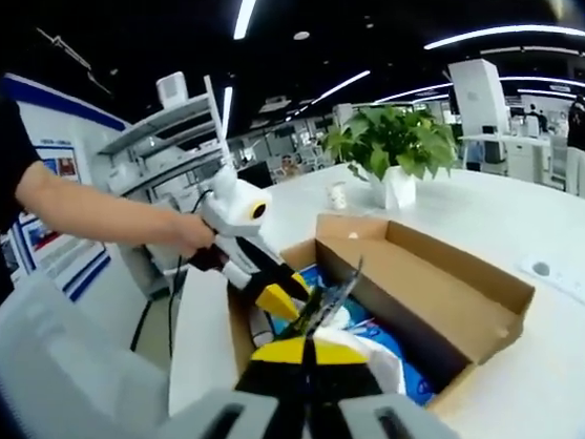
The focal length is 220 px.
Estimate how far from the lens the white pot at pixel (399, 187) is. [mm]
Roughly 565 millimeters.
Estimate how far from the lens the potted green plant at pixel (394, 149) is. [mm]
Roughly 498 millimeters.
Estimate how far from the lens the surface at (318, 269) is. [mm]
Roughly 350 millimeters.
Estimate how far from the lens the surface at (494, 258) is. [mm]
Roughly 262 millimeters.
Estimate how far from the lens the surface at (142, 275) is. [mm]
Roughly 2047 millimeters.
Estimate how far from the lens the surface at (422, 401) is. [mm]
Roughly 110 millimeters.
